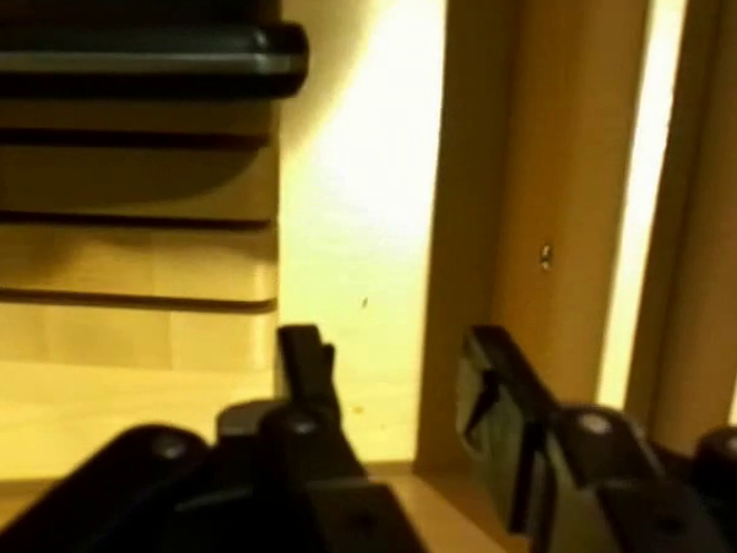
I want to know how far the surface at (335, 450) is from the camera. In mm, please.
121 millimeters

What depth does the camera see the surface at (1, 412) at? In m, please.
0.279 meters

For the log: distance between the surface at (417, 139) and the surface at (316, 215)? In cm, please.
3.8 centimeters

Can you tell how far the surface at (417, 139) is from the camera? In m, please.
0.279 meters

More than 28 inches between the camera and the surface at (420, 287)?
no

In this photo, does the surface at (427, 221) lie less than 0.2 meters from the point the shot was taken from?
no

